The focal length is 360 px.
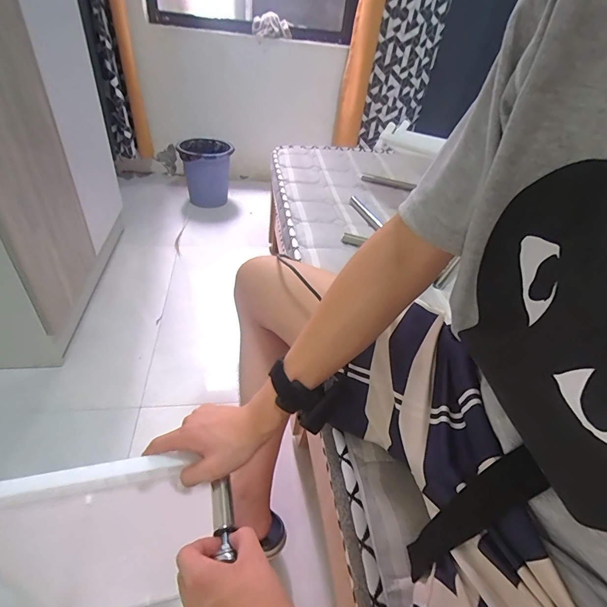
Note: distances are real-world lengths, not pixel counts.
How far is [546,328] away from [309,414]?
0.259m

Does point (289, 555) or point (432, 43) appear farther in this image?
point (432, 43)

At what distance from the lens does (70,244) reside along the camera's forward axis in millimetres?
1079

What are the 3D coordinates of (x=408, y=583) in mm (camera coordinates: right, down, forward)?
(103, 276, 358)

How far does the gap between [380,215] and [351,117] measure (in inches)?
43.51

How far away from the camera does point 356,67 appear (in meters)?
1.755

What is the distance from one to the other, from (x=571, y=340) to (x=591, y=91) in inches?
5.89

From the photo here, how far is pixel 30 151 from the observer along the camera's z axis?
32.25 inches

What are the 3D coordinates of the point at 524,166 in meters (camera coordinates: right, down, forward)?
(0.153, -0.095, 0.251)

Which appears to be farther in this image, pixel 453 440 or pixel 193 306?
pixel 193 306

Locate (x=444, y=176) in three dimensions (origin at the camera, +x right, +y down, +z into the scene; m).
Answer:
(0.115, -0.104, 0.295)

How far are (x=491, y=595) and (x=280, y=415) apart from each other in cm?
23.3

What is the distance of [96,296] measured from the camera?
1.172 m

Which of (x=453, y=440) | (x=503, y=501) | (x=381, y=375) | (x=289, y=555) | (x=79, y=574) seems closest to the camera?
(x=503, y=501)

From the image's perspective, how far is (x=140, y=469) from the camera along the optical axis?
39.0 centimetres

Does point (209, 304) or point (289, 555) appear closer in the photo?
point (289, 555)

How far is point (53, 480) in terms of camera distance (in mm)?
373

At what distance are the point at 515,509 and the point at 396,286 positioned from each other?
197mm

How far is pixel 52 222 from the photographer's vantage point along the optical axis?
38.88 inches

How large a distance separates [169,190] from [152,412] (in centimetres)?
129.7

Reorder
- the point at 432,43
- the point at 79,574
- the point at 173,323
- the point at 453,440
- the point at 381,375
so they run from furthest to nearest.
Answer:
1. the point at 432,43
2. the point at 173,323
3. the point at 79,574
4. the point at 381,375
5. the point at 453,440

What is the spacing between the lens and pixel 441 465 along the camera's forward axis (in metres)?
0.349

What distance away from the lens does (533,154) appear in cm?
24.5
